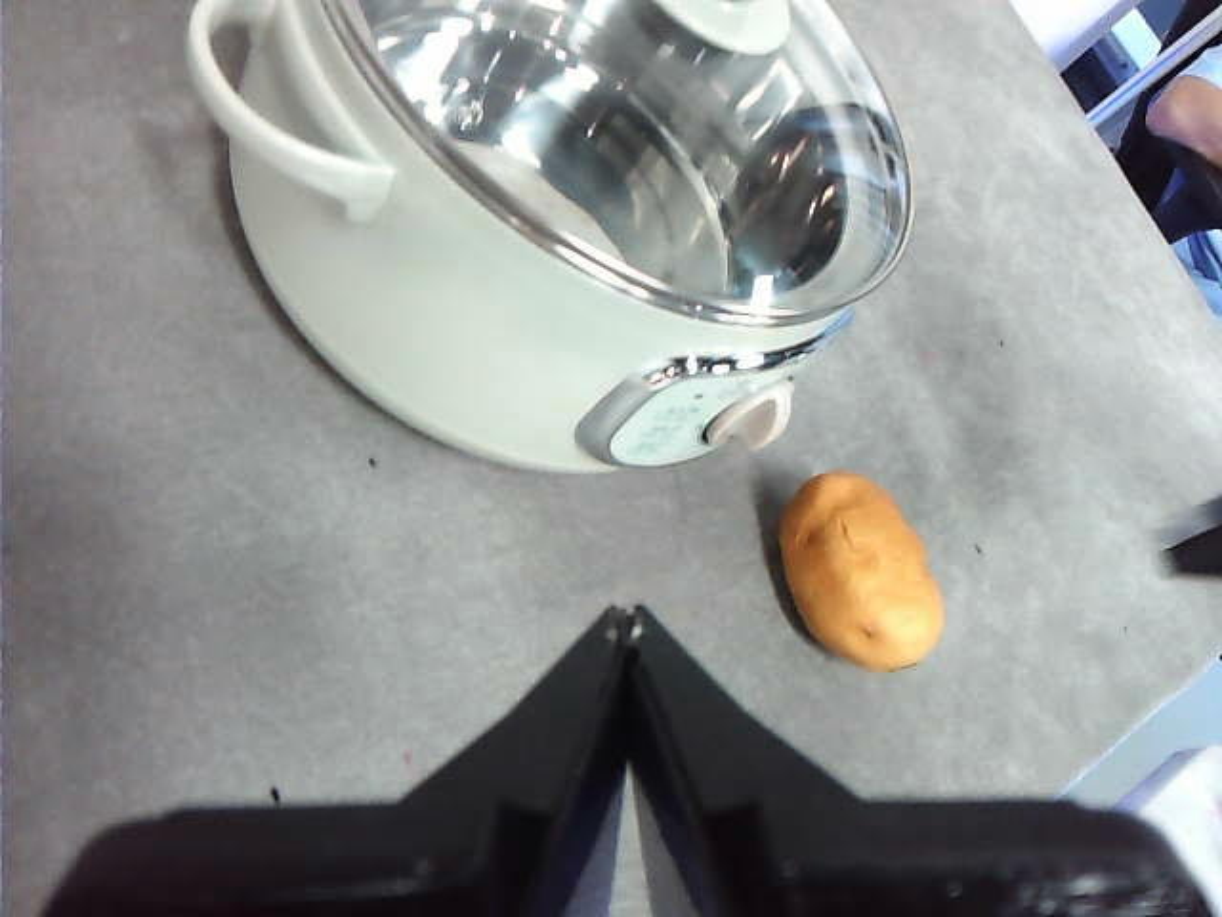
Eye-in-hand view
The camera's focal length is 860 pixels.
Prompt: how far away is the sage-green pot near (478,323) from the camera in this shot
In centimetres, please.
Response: 27.3 cm.

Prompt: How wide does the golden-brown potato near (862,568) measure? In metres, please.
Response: 0.066 m.

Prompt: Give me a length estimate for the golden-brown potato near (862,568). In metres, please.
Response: 0.095 m.

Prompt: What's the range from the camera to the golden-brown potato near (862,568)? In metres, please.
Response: 0.383 m.

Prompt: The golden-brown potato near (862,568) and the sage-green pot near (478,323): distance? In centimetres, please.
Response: 20.7 cm.

